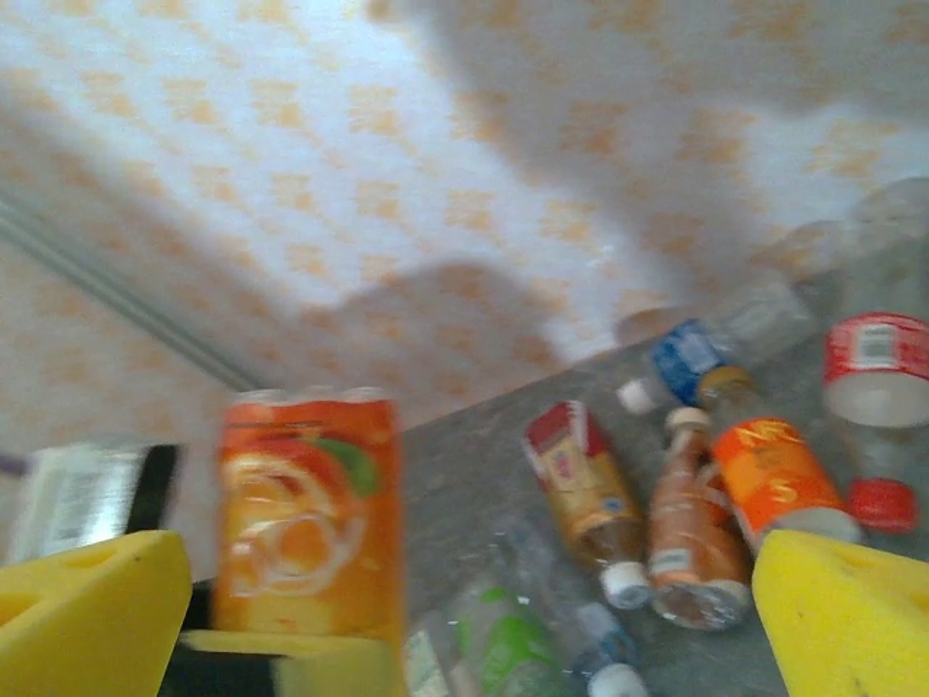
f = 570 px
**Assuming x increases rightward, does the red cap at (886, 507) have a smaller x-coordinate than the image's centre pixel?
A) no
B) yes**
A

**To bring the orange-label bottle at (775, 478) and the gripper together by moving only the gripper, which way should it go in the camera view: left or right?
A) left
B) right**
B

